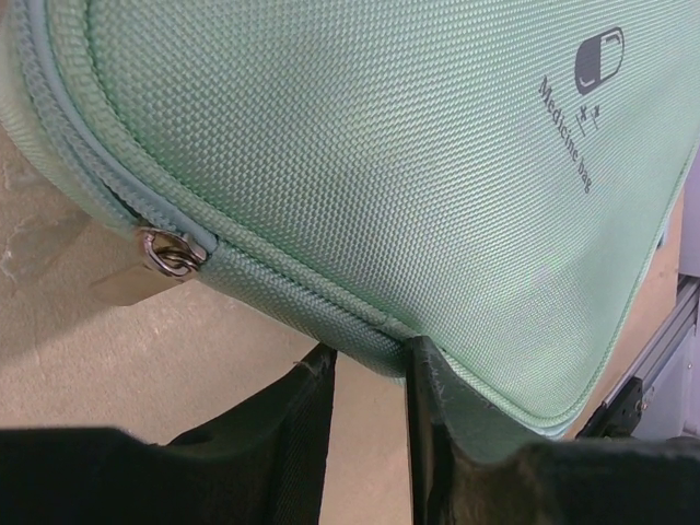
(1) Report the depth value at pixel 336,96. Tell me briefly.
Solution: About 4.5 in.
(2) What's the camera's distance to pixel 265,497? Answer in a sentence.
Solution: I'd say 2.6 in.
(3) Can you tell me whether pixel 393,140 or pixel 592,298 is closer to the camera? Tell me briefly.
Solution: Closer: pixel 393,140
